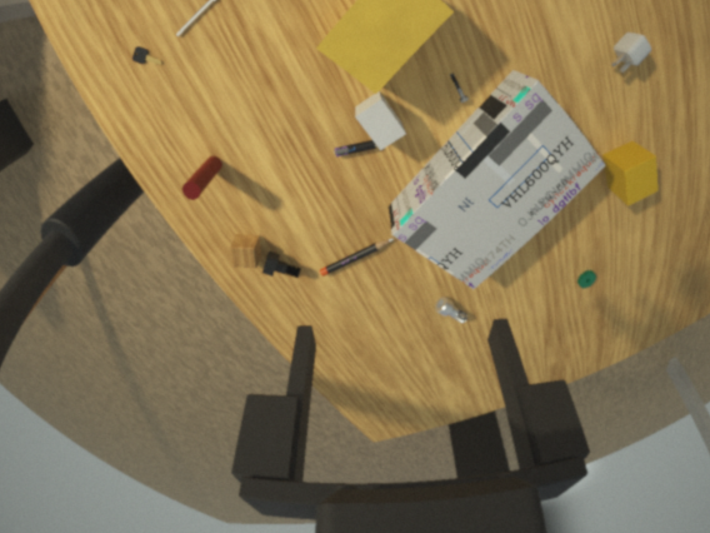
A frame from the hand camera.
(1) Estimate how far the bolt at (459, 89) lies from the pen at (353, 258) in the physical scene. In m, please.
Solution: 0.238 m
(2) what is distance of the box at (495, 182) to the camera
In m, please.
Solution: 0.338 m
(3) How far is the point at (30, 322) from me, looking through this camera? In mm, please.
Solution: 1780 mm
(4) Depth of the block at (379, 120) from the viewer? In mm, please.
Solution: 324 mm
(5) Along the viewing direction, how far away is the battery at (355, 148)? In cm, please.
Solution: 37.3 cm
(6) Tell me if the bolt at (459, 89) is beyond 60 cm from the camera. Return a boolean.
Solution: false
